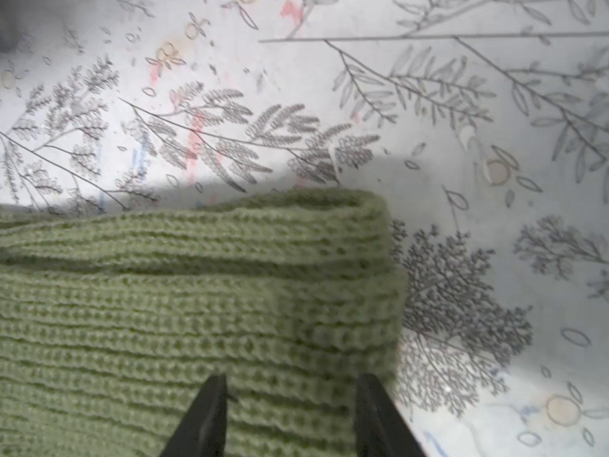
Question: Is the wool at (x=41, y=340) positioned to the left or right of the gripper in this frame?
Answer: left

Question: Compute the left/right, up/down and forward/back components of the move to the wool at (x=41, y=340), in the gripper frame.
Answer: left 4.3 inches, then down 1.7 inches, then forward 2.1 inches

